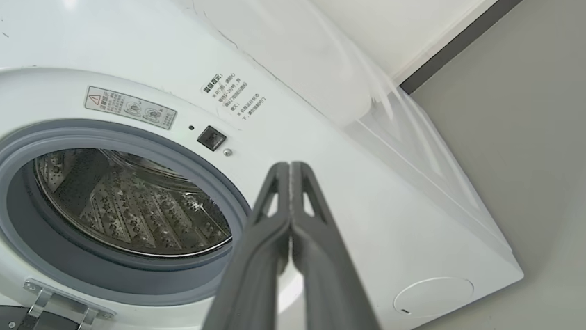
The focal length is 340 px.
- Please report the distance between the lens and the point at <470, 55>. Use cm. Tell me briefly.
- 85.6 cm from the camera.
- Roughly how far is the point at <575, 129> from the point at <17, 198> in the actual scene? Use cm. Answer in a sentence.
- It's about 84.4 cm.
- How far is the point at <179, 278> from me, looking through this camera? Use cm. Tell me briefly.
- About 56.3 cm.
- Is the point at <190, 95> at less than 50 cm from the camera? (yes/no)
- yes
- Tell me which of the point at <17, 198> and the point at <575, 129> is more distant from the lens. Answer in a sentence.
- That would be the point at <575, 129>.
- Which is nearest the camera out of the point at <363, 241> and the point at <70, 276>? Tell me briefly.
- Looks like the point at <363, 241>.
- Measure how far the point at <190, 95> and the point at <179, 278> are from each other. Use cm. Answer in a sentence.
- I'd say 37.8 cm.
